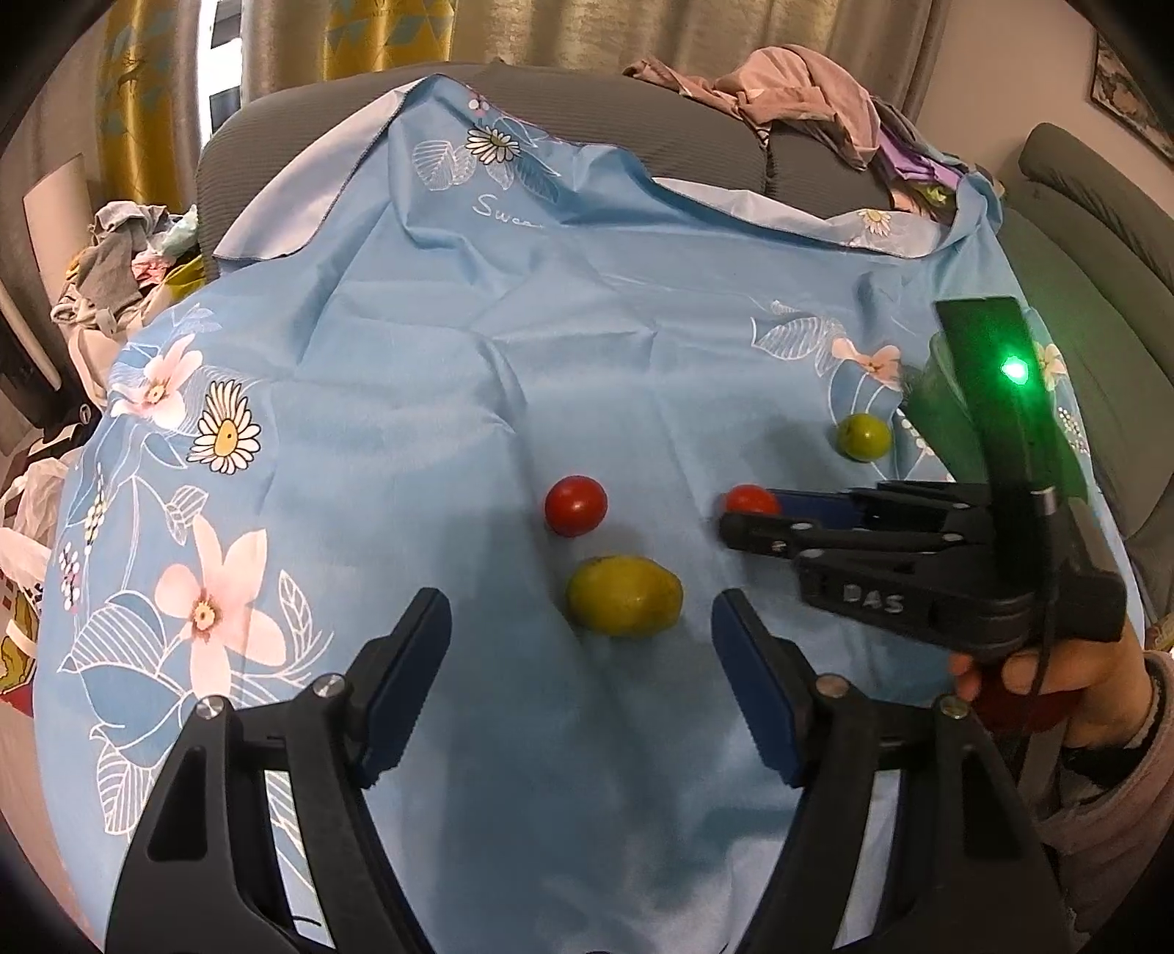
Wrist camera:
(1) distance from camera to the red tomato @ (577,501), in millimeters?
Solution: 199
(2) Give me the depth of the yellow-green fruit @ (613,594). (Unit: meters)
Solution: 0.163
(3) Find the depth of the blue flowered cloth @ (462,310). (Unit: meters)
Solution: 0.298
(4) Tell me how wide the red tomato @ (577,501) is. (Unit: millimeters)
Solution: 28
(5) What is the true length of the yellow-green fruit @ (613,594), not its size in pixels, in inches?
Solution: 1.8
